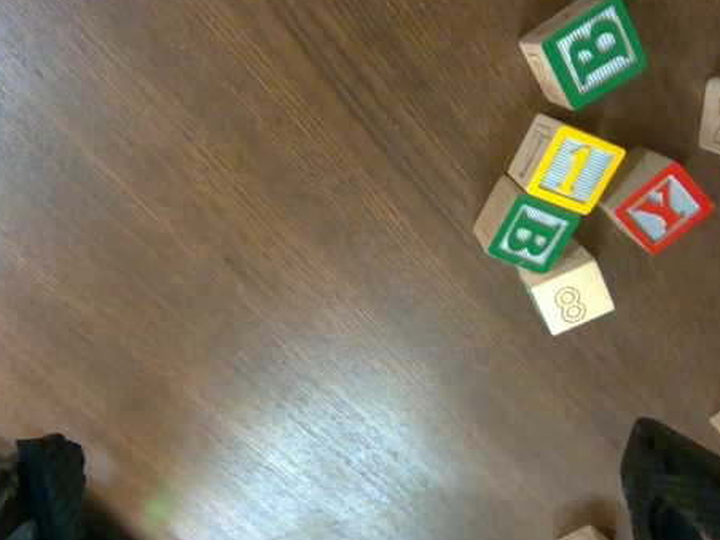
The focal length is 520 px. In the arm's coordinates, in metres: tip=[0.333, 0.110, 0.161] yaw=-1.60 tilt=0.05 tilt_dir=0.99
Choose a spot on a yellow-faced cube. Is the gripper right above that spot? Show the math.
Yellow-faced cube: pixel (564, 164)
Going straight down, the gripper lands at: (351, 201)
Offset right in the picture ≈ 0.086 m
Offset up in the picture ≈ 0.026 m
Picture right, in the arm's axes = (cos(yaw), sin(yaw)) = (cos(-1.60), sin(-1.60)) = (-0.029, -1.000)
Picture up, in the arm's axes = (-sin(yaw), cos(yaw)) = (1.000, -0.029)
Move = offset right × picture right + offset up × picture up = 0.086 × (-0.029, -1.000) + 0.026 × (1.000, -0.029) = (0.024, -0.087) m
New position = tip + move = (0.333, 0.110) + (0.024, -0.087) = (0.357, 0.023) m
Distance to move = √(0.024² + (-0.087)²) = 0.090 m
Lined up (within 0.02 m)? 0.090 ≥ 0.02, so no
